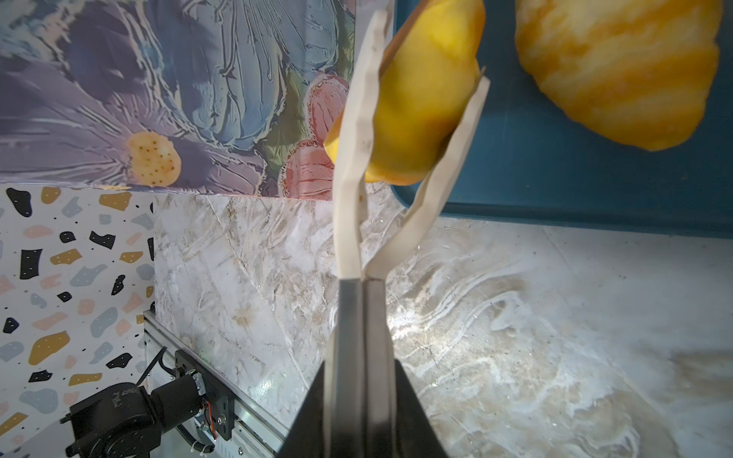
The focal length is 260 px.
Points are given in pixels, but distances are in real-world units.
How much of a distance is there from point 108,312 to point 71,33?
2.320 feet

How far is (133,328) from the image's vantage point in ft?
2.02

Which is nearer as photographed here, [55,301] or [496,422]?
[496,422]

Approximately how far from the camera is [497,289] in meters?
0.18

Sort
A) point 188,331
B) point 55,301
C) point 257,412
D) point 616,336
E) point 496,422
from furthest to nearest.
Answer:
point 55,301 > point 188,331 > point 257,412 > point 496,422 > point 616,336

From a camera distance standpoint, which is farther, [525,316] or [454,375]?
[454,375]

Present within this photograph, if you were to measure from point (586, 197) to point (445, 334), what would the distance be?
0.408 feet

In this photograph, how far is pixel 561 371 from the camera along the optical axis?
0.518 ft

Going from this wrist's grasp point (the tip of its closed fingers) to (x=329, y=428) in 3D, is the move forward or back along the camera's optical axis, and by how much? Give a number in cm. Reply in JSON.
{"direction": "back", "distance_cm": 3.6}

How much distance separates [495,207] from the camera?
0.17 metres

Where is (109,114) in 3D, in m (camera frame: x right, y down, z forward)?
(-0.112, -0.047, 0.114)

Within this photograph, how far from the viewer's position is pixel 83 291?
0.55 m

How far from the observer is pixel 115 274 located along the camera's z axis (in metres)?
0.58

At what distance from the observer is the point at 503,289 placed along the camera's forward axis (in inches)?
6.87

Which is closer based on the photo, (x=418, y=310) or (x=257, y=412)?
(x=418, y=310)

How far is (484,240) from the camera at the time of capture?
0.18m

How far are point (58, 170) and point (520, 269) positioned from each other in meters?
0.24

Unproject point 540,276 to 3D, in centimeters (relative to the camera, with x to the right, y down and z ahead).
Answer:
(11.3, 2.9, 16.2)

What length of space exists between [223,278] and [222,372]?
0.14 m

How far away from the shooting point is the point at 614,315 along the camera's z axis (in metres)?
0.14

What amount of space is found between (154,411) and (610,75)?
0.58 meters

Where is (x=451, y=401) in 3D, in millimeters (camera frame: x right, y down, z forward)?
(70, 126, 198)

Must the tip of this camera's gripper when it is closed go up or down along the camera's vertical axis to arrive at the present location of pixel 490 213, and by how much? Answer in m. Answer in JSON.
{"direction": "up", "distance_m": 0.059}

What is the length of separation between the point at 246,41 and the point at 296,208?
0.533 feet

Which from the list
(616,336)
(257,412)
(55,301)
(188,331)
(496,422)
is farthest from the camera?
(55,301)

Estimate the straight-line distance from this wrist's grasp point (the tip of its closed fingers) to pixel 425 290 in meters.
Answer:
0.12

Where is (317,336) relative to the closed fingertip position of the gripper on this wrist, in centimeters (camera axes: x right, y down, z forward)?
(-4.7, 6.1, 18.6)
